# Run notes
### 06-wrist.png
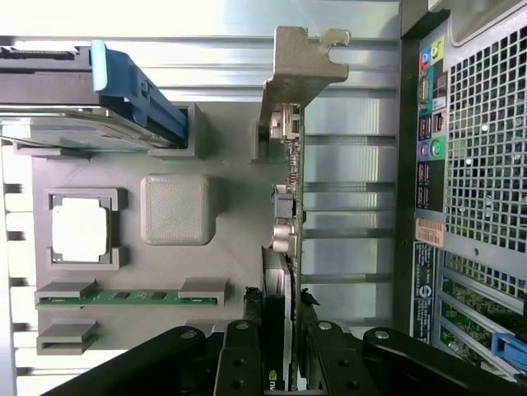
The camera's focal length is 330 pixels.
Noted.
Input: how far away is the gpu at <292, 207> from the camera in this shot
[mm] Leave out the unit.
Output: 138
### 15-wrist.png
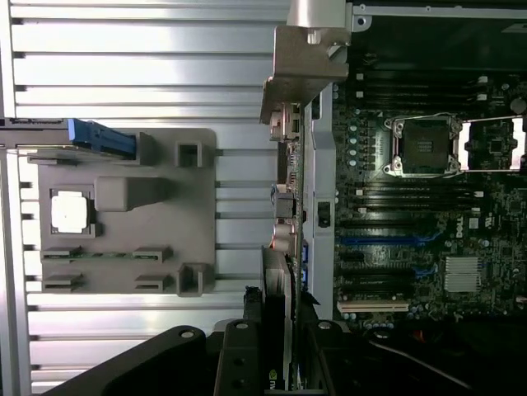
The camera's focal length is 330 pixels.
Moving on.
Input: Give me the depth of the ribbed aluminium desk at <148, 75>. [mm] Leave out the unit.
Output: 401
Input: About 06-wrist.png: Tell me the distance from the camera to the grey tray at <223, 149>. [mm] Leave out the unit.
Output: 266
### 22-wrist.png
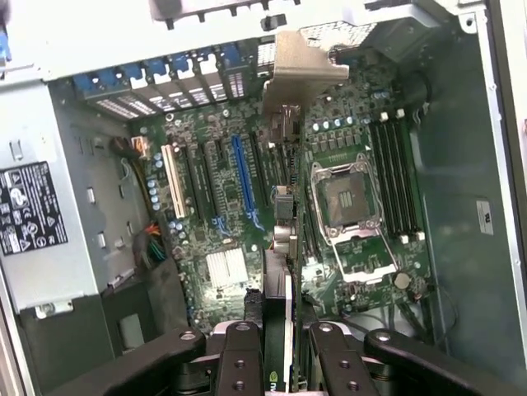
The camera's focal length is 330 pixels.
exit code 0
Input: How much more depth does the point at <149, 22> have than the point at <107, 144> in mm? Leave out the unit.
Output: 74
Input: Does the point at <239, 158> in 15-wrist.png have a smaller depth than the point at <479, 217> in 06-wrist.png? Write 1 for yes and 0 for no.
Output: 0
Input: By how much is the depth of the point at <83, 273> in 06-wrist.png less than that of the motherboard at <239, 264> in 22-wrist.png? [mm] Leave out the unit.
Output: 124
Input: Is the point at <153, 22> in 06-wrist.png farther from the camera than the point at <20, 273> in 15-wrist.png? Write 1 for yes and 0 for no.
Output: 0
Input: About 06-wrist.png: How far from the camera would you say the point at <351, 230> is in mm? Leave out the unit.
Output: 281
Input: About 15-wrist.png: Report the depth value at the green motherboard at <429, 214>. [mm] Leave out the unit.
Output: 401
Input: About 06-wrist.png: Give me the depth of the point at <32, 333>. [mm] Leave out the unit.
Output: 279
